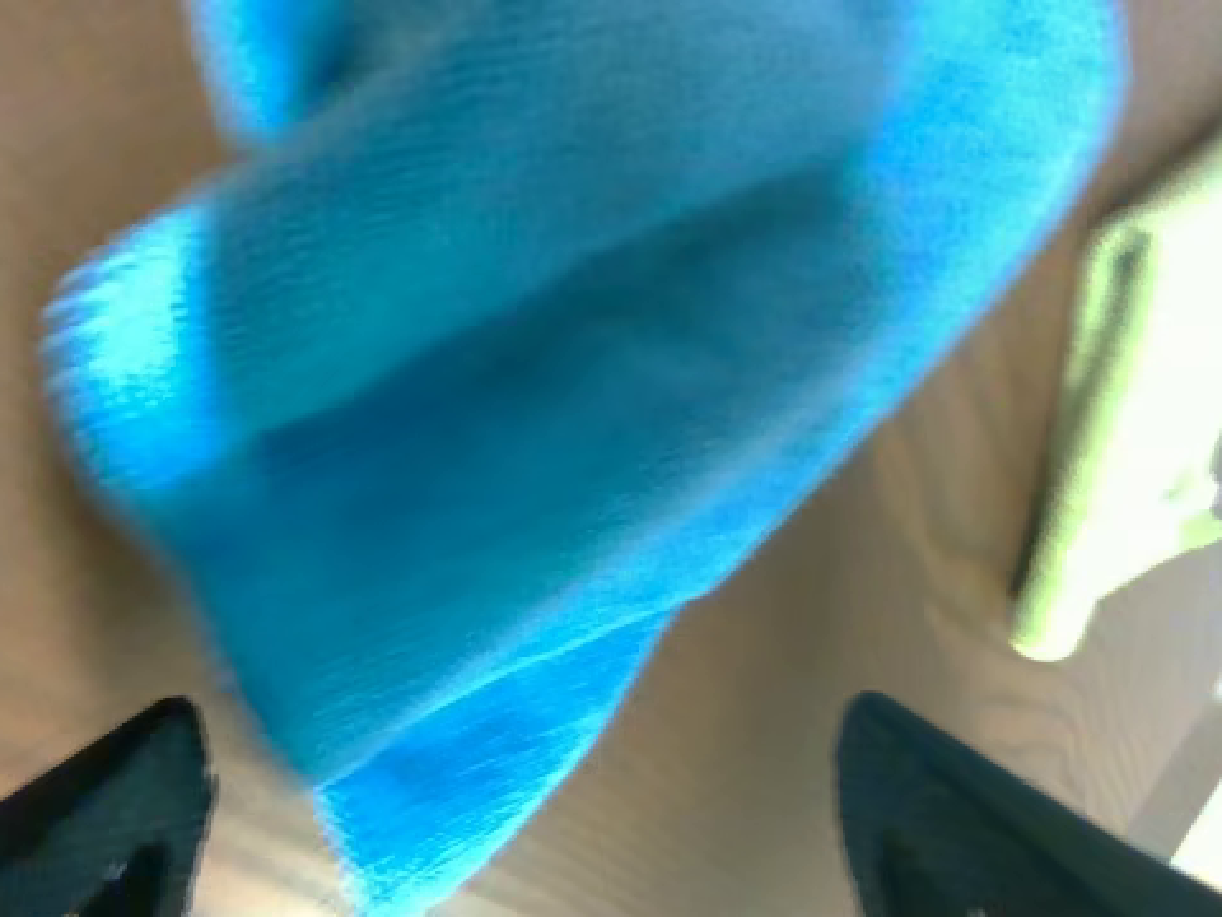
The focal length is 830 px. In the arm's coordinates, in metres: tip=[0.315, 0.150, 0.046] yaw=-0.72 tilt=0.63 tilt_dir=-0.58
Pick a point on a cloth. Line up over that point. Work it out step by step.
Cloth: pixel (1197, 258)
Where the gripper would land: (387, 641)
Error right in the image ≈ 0.286 m
Error up in the image ≈ 0.037 m
Image right, in the arm's axes = (cos(yaw), sin(yaw)) = (cos(-0.72), sin(-0.72)) = (0.752, -0.659)
Image up, in the arm's axes = (-sin(yaw), cos(yaw)) = (0.659, 0.752)
Move = error right · image right + error up · image up = 0.286 · (0.752, -0.659) + 0.037 · (0.659, 0.752) = (0.239, -0.161) m
New position = tip + move = (0.315, 0.150) + (0.239, -0.161) = (0.554, -0.011) m
Distance to move = √(0.239² + (-0.161)²) = 0.288 m
Already lined up (within 0.02 m)? 0.288 ≥ 0.02, so no
